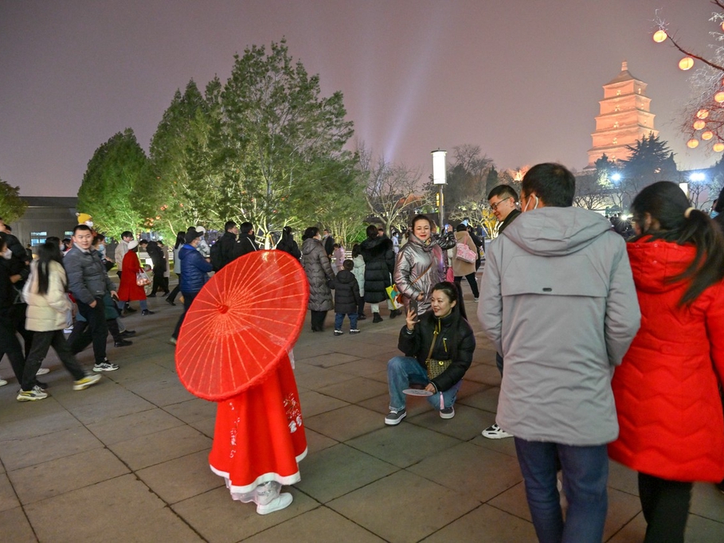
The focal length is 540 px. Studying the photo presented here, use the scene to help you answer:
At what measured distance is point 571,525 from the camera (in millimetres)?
2162

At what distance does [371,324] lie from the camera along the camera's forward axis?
32.4 ft

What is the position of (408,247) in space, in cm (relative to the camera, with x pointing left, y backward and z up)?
(-49, -557, 25)

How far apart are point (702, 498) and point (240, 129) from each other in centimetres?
2440

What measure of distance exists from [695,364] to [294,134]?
2478 centimetres

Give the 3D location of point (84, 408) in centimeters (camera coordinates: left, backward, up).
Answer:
(282, -549, -139)

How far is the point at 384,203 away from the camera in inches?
1649

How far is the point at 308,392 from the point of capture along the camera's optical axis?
5676mm

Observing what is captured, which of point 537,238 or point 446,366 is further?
point 446,366

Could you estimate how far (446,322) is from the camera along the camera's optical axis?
4.57m

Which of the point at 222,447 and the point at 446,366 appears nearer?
the point at 222,447

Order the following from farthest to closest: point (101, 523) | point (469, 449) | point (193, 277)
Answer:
point (193, 277), point (469, 449), point (101, 523)

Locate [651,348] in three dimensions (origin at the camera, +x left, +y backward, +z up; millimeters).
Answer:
(-1188, -2214, -316)

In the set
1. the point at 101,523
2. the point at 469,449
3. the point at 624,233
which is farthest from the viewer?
the point at 624,233

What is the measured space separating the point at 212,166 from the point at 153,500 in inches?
951

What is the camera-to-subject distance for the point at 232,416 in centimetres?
321

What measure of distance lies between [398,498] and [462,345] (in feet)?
5.11

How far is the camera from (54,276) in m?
5.57

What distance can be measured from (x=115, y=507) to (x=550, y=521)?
8.55 ft

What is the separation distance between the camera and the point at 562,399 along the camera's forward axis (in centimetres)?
210

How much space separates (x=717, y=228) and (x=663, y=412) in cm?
79

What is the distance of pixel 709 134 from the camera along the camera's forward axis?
14946 mm
